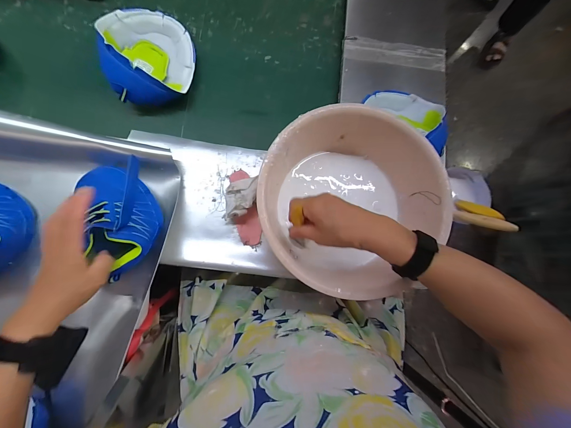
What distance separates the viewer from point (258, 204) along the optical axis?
386 millimetres

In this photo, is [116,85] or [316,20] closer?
[116,85]

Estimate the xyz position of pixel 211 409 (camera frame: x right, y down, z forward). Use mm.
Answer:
(-69, 183, 233)

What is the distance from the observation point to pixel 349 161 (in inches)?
20.55

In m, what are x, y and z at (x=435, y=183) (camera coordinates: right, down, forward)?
(0.256, -0.052, 0.426)

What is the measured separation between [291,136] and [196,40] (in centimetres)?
39.0

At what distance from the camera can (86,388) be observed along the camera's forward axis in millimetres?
416

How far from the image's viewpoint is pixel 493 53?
154.0 centimetres

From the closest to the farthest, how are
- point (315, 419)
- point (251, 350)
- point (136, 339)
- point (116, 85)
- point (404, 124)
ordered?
point (315, 419) < point (251, 350) < point (136, 339) < point (404, 124) < point (116, 85)

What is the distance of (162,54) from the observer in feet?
1.808

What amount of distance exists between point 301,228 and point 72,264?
0.984 feet

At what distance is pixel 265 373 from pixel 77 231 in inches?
11.52

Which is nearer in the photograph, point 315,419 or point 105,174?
point 315,419

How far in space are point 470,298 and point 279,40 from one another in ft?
2.138

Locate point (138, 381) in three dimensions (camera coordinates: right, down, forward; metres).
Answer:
(-0.249, 0.284, 0.423)

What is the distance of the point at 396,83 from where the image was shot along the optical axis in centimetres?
56.9

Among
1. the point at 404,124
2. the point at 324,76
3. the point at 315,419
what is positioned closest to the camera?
the point at 315,419

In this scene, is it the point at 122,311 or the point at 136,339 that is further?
the point at 122,311

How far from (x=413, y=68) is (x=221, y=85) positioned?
1.450 feet

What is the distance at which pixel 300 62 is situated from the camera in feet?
1.959

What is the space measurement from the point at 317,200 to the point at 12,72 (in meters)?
0.709

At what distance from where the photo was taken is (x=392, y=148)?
0.474m

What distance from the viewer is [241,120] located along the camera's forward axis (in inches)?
22.32
